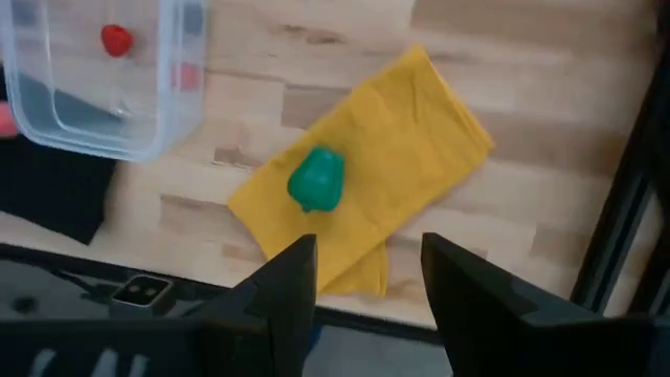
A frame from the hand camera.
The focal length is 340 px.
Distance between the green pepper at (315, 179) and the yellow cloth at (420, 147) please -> Close to 3.8 in.
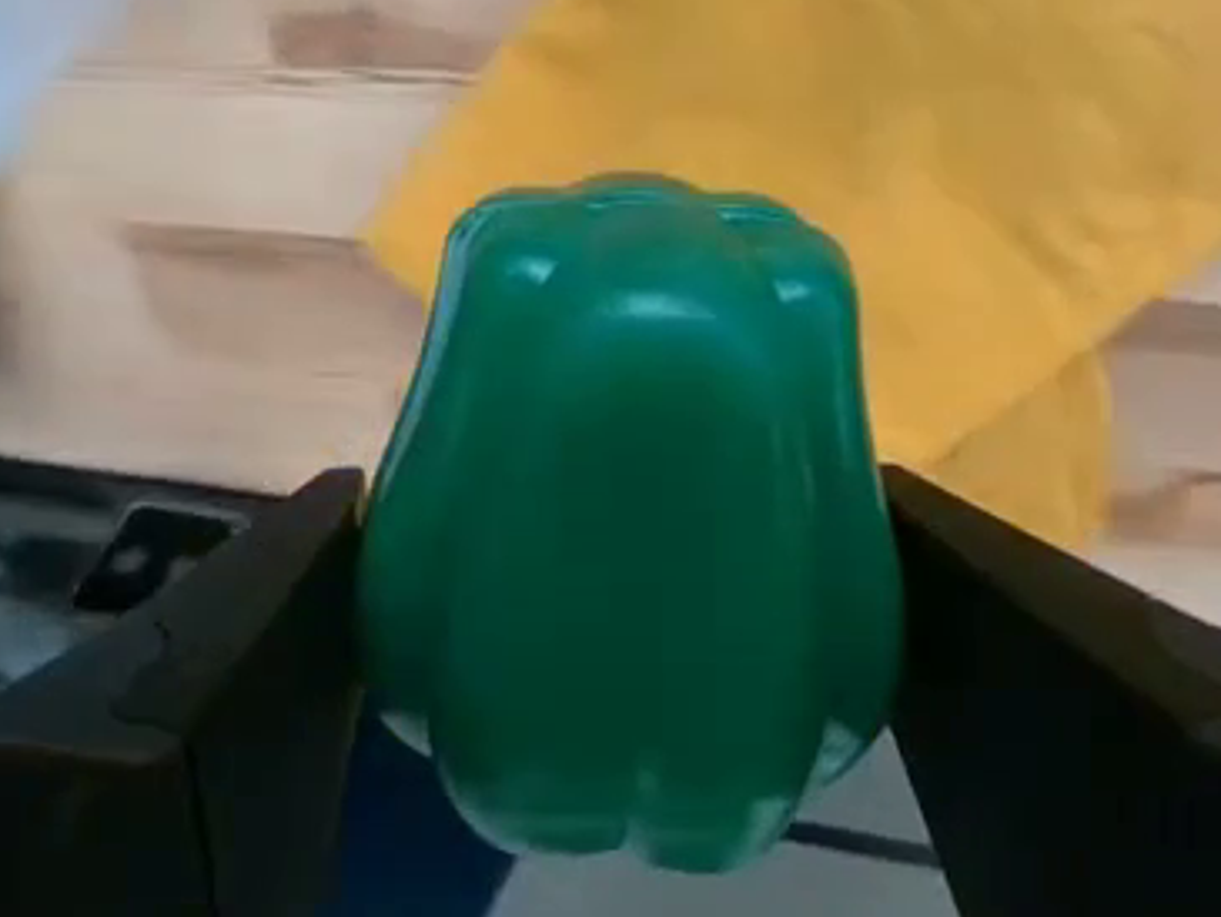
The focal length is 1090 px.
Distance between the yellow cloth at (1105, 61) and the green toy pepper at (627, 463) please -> Close to 6.0 in.
